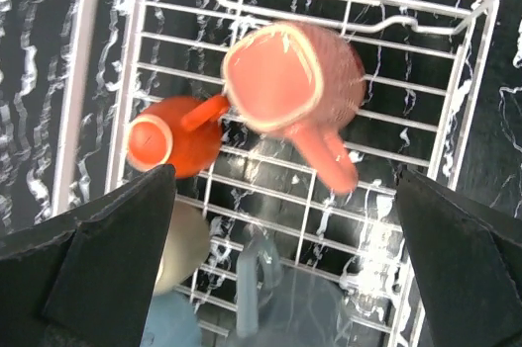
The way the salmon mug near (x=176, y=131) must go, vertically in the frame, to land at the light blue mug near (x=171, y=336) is down.
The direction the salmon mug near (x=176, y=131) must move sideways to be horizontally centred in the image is right.
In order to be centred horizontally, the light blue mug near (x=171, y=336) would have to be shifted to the right.
